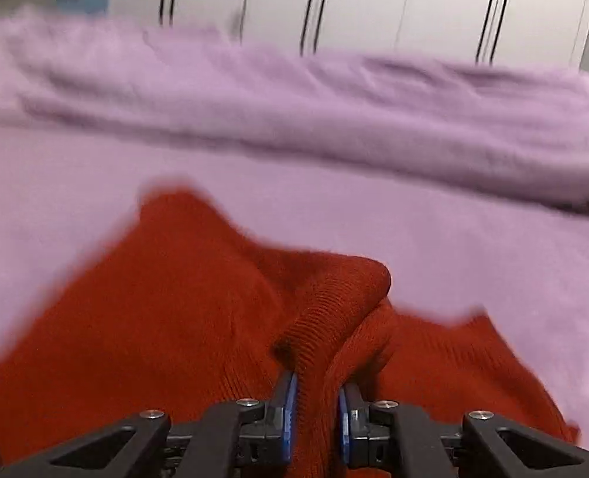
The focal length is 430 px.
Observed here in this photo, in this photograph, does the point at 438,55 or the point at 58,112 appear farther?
the point at 438,55

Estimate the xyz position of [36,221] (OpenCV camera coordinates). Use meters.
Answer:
(-0.251, -0.022, 0.373)

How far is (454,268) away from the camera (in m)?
0.384

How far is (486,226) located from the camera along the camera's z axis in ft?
1.570

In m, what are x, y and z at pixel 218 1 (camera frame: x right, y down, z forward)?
(-0.385, -1.184, 1.918)

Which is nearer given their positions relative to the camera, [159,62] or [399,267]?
[399,267]

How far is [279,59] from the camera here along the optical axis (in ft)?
2.521

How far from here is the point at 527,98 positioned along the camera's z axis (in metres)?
0.639

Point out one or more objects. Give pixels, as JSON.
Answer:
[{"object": "sweater", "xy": [333, 306]}]

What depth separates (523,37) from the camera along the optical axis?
1588 mm

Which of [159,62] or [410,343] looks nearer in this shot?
[410,343]

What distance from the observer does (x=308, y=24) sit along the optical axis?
1867mm

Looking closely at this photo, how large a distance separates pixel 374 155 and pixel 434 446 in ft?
1.715

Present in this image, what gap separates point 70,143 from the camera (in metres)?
0.569

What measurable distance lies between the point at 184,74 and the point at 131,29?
34.1cm

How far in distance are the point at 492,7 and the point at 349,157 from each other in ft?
5.159

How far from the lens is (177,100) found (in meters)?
0.615

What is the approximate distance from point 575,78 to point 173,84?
2.391ft
